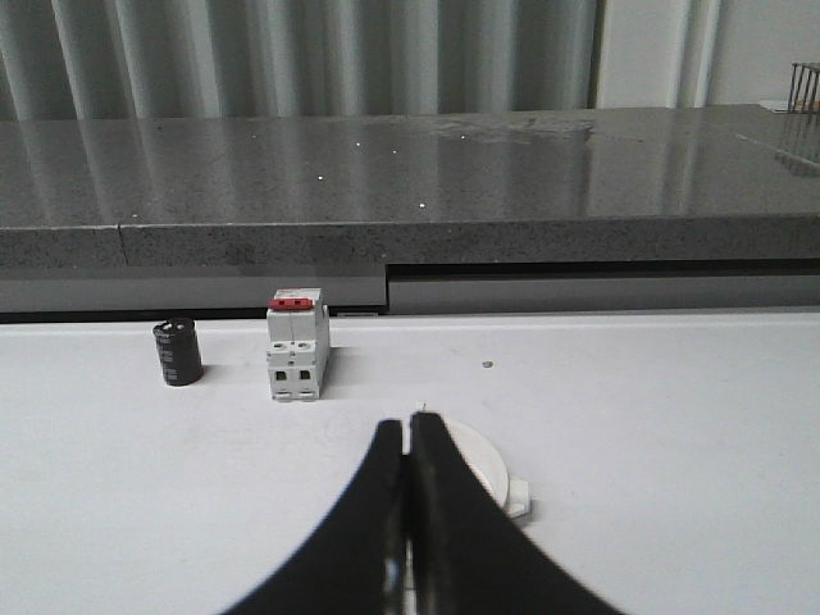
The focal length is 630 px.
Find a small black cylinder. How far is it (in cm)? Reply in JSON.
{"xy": [177, 346], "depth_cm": 48.4}
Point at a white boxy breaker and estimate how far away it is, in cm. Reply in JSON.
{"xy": [297, 313], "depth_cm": 45.9}
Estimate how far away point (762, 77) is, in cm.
103.4
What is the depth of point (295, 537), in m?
0.35
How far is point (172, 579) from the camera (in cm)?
32.8
